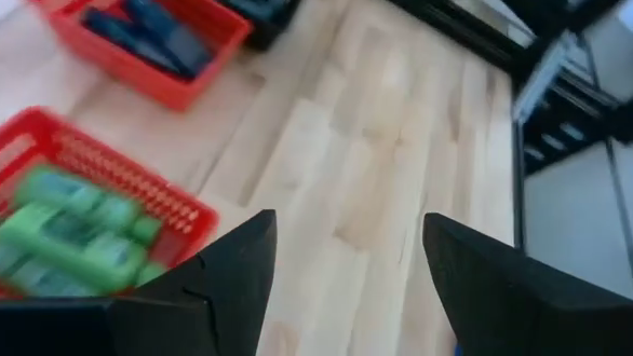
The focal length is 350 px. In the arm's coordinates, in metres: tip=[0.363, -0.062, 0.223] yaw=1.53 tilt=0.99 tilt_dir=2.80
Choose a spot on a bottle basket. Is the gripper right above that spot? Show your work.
Bottle basket: pixel (133, 178)
Going straight down, the gripper lands at: (222, 322)
Offset right in the image ≈ -0.086 m
Offset up in the image ≈ 0.086 m
Image right, in the arm's axes = (cos(yaw), sin(yaw)) = (cos(1.53), sin(1.53)) = (0.041, 0.999)
Image up, in the arm's axes = (-sin(yaw), cos(yaw)) = (-0.999, 0.041)
Move = offset right × image right + offset up × image up = -0.086 × (0.041, 0.999) + 0.086 × (-0.999, 0.041) = (-0.089, -0.082) m
New position = tip + move = (0.363, -0.062) + (-0.089, -0.082) = (0.274, -0.144) m
Length of the move = √((-0.089)² + (-0.082)²) = 0.121 m
Lined up (within 0.02 m)? 0.121 ≥ 0.02, so no
